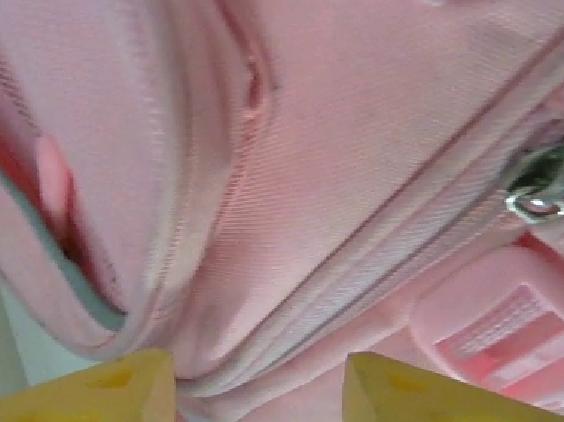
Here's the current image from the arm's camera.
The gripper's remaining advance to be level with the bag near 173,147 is 2.3cm.
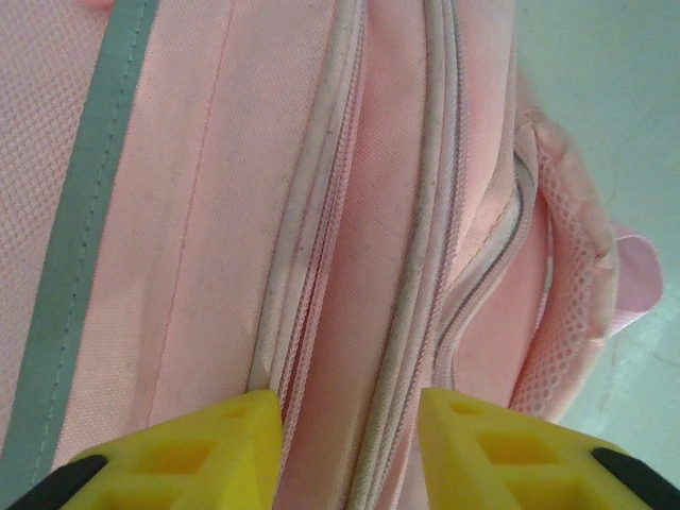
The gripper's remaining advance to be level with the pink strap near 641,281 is 7.8cm.
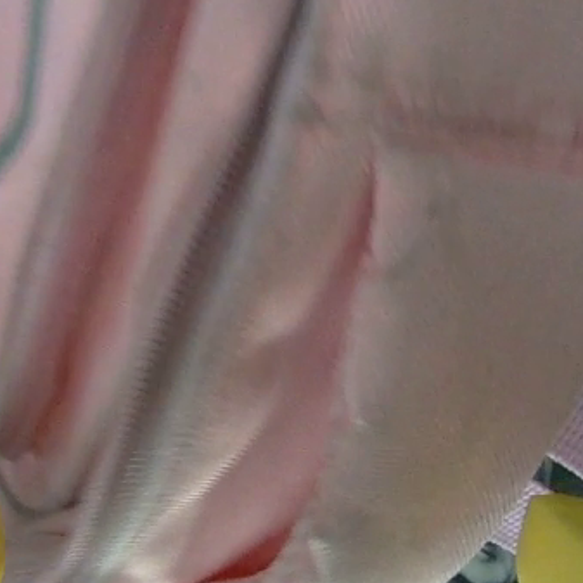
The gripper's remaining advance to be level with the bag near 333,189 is 1.5cm.
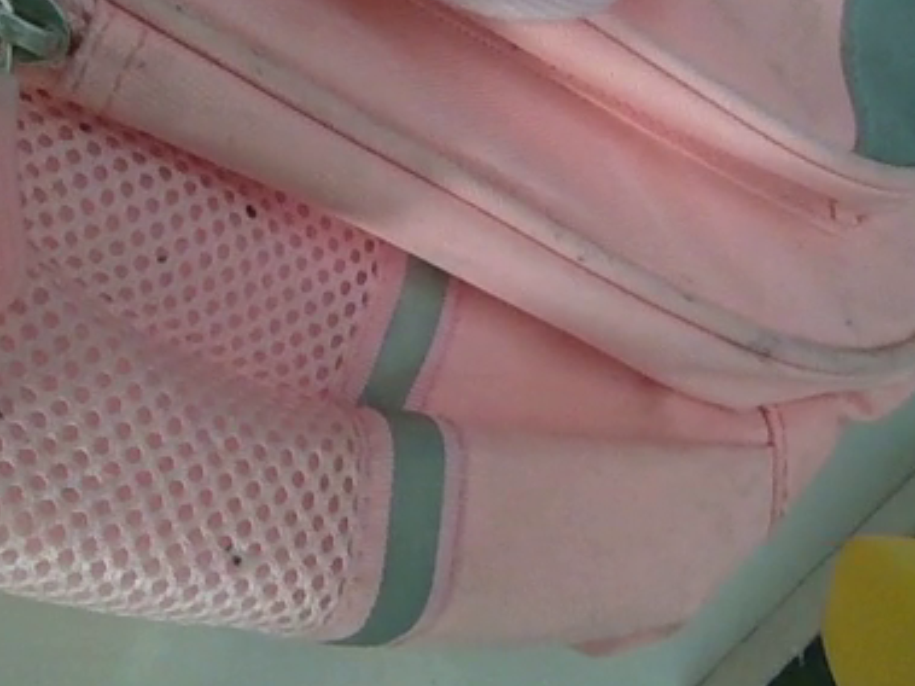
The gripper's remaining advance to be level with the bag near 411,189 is 6.1cm.
